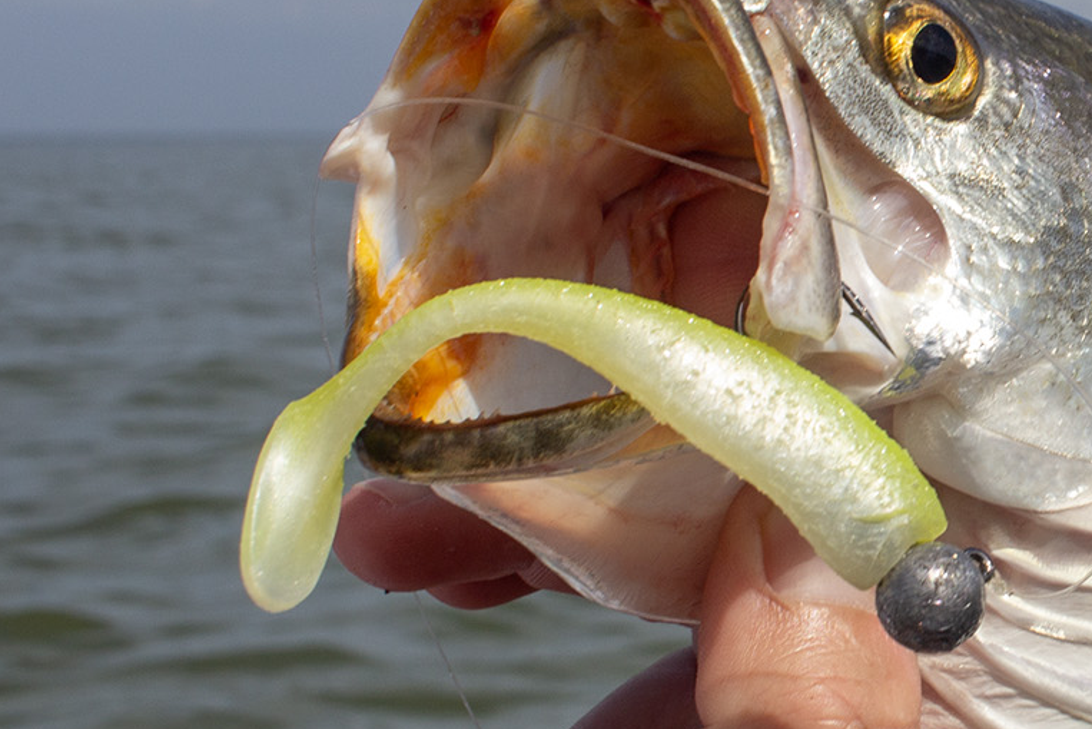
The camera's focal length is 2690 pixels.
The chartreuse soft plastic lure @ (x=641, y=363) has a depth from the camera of 14in.
